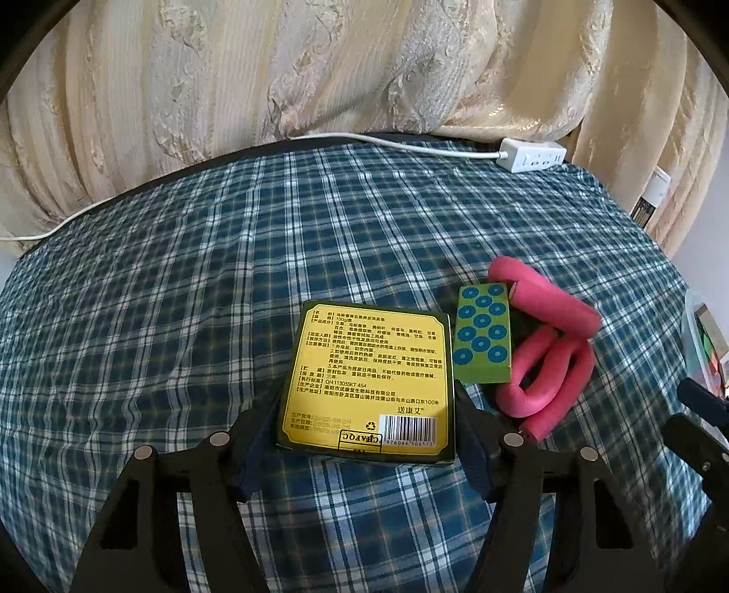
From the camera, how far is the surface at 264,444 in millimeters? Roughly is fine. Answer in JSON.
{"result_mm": 82}
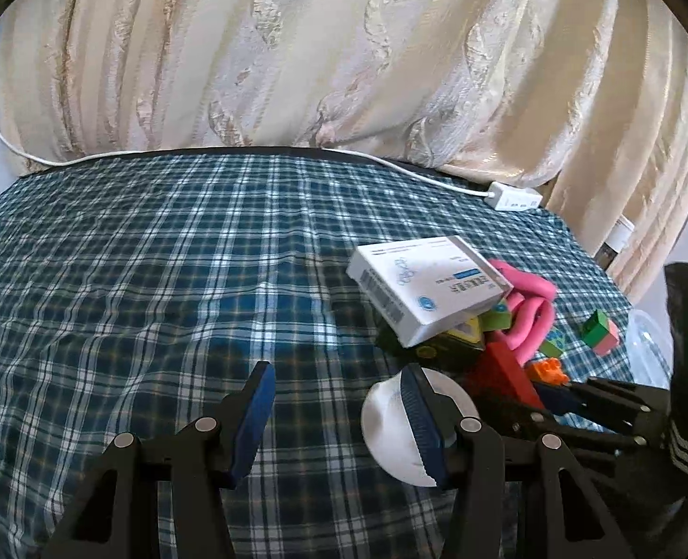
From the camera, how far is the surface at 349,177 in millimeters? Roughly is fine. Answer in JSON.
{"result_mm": 397}
